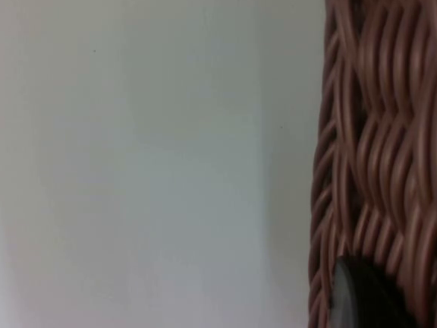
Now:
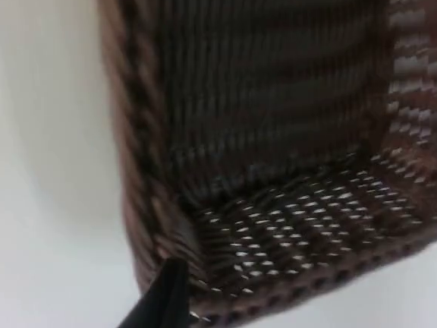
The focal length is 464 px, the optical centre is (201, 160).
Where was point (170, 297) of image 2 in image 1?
on the gripper
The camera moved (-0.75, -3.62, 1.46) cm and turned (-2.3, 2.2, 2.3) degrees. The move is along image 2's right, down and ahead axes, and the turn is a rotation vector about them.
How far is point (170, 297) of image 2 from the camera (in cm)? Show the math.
Same point in image 1: it moves with the camera, so can't triangulate
Depth by eye ~ 12.1 cm
